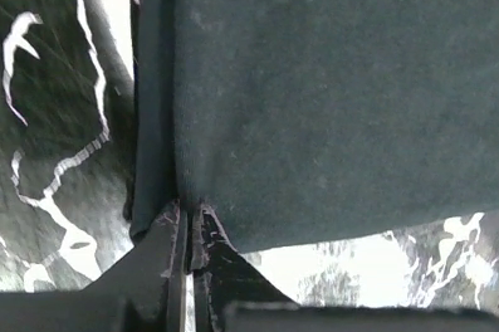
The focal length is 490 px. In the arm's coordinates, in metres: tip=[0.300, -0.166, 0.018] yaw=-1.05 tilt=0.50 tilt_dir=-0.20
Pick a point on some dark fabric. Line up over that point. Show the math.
Dark fabric: at (387, 8)
Spot straight below the gripper: (182, 201)
Gap right in the picture ~ 0.065 m
Gap up in the picture ~ 0.057 m
Picture right, in the arm's axes = (cos(yaw), sin(yaw)) = (cos(-1.05), sin(-1.05)) = (0.498, -0.867)
Picture up, in the arm's axes = (-sin(yaw), cos(yaw)) = (0.867, 0.498)
Move = gap right * picture right + gap up * picture up = 0.065 * (0.498, -0.867) + 0.057 * (0.867, 0.498) = (0.082, -0.028) m
New position = tip + move = (0.300, -0.166) + (0.082, -0.028) = (0.382, -0.194) m
Length of the move = sqrt(0.082**2 + (-0.028)**2) = 0.087 m
Lined up to begin with (within 0.02 m)? 0.087 >= 0.02, so no
